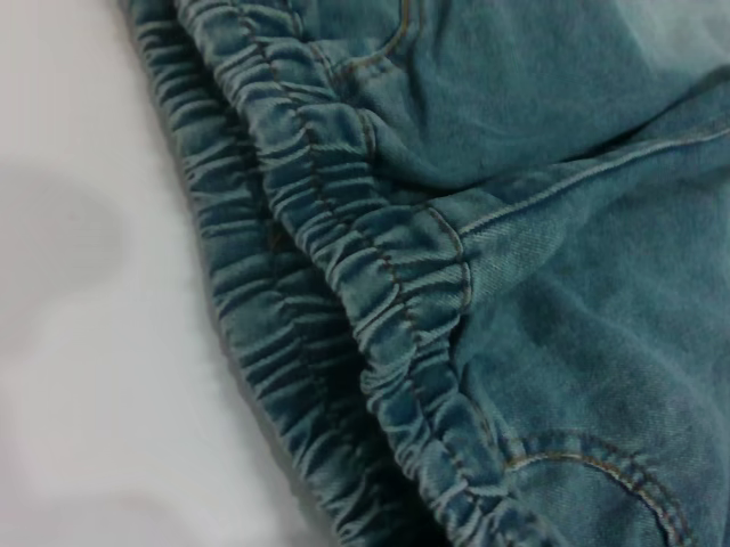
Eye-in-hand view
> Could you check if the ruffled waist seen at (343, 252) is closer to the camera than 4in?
No
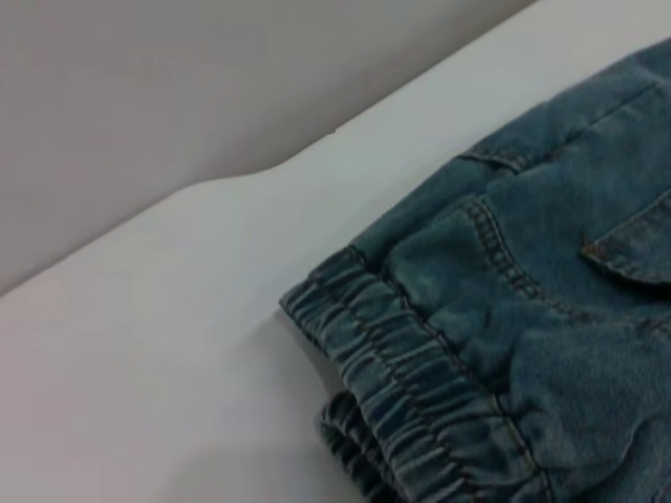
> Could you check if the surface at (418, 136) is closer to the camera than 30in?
Yes
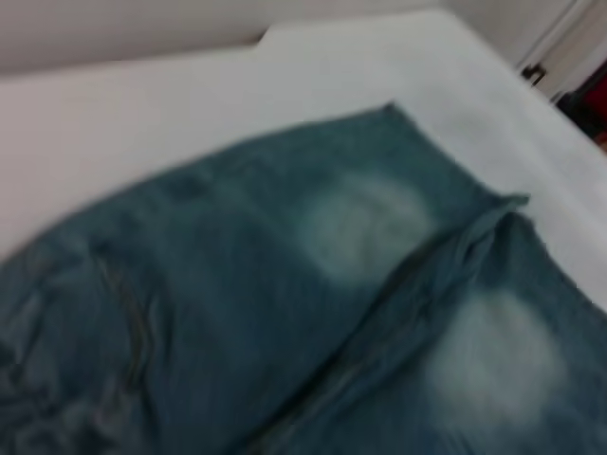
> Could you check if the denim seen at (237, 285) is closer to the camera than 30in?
Yes
